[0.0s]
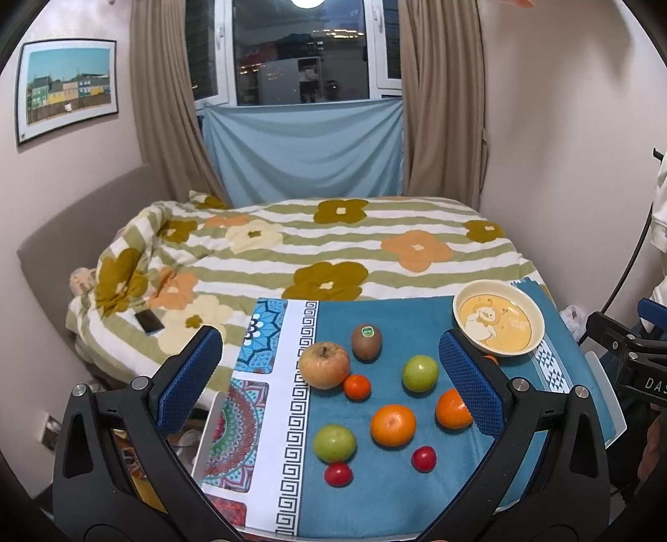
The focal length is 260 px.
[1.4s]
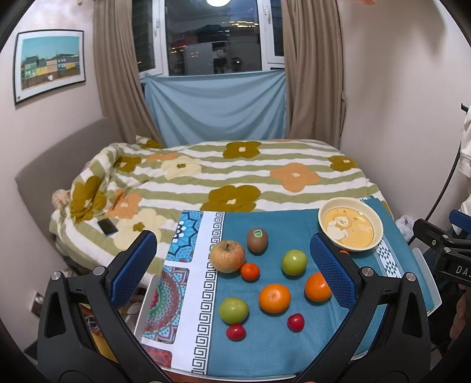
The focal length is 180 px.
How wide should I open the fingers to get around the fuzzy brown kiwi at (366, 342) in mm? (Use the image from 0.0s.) About 49 mm across.
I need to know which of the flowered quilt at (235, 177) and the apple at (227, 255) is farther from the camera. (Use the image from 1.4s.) I think the flowered quilt.
